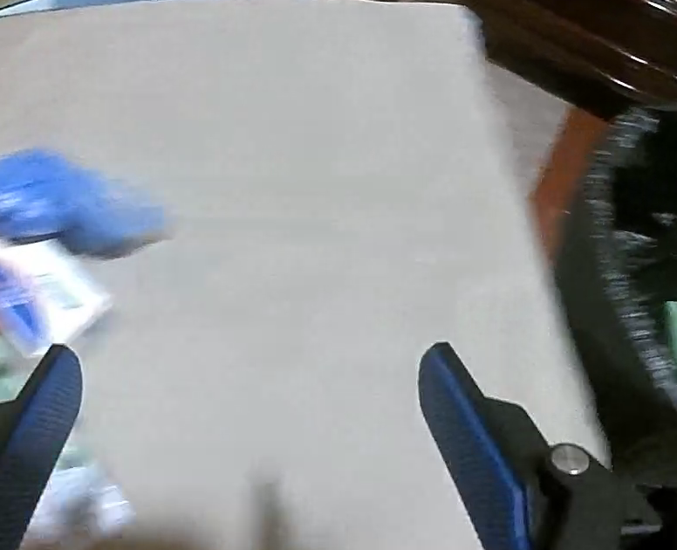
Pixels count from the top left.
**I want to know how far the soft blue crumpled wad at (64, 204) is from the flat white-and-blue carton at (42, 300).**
About 2.4 in, straight-line.

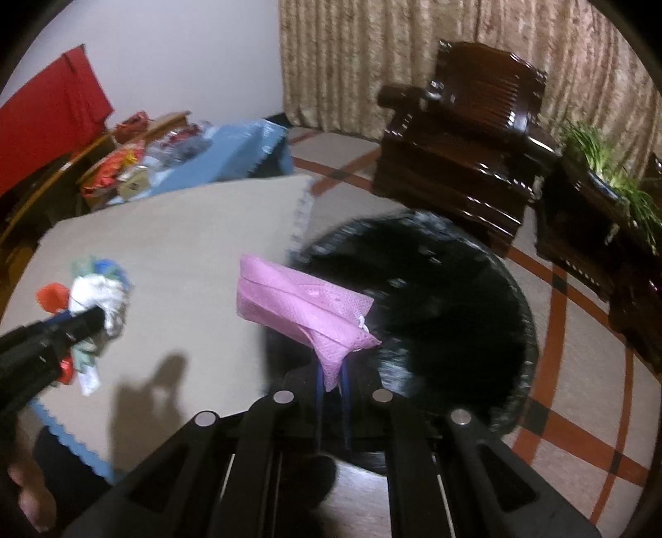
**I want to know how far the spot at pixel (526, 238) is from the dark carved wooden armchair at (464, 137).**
About 28.2 in, straight-line.

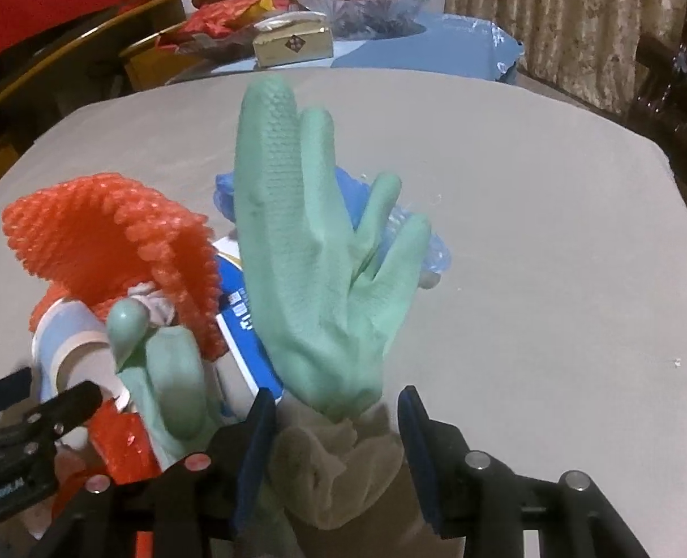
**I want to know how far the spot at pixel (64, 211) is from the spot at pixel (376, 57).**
About 19.2 in, straight-line.

